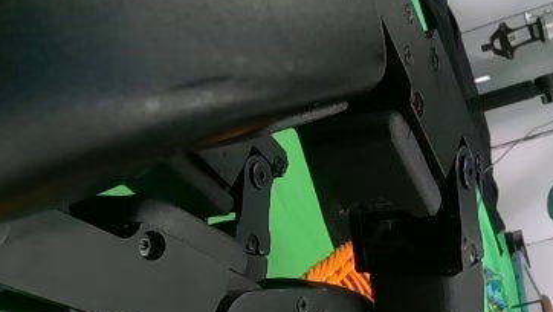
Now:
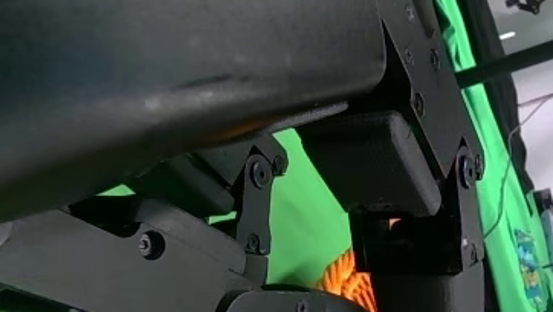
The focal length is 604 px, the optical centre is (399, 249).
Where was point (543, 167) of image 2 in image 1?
[513, 209]
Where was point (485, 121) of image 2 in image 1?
hidden
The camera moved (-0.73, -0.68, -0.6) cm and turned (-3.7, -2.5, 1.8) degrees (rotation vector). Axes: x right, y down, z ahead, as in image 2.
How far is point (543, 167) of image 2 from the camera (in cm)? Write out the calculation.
Match in image 1: (513, 209)
Lens distortion: small
With the camera's turn undone = (513, 209) rotated by (3.7, 2.5, -1.8) degrees = (539, 165)
Shift in x = 539 - 543 = -4 px, too small to triangulate
Depth by eye ≈ 182.9 cm
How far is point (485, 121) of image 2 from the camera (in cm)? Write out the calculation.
Match in image 1: hidden, so can't triangulate
Depth by eye ≈ 100.4 cm
